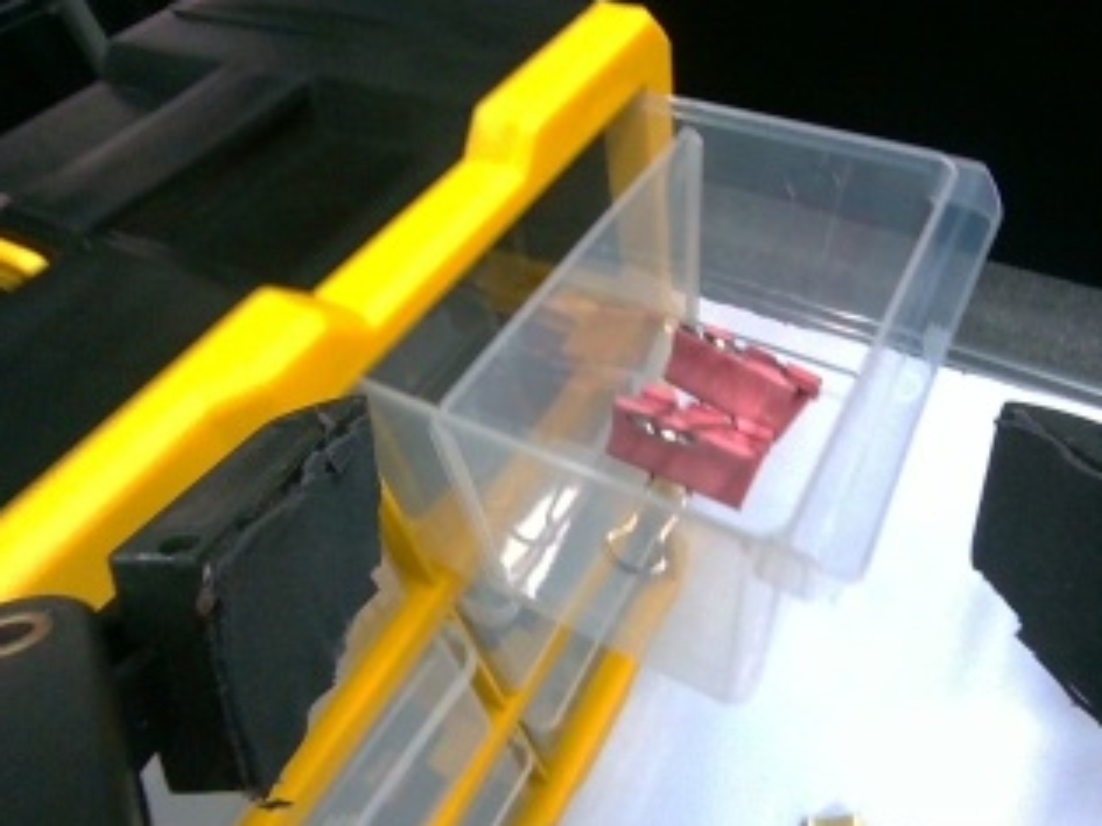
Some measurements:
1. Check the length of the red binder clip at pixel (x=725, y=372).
4.2cm
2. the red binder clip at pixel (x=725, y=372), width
2.0cm
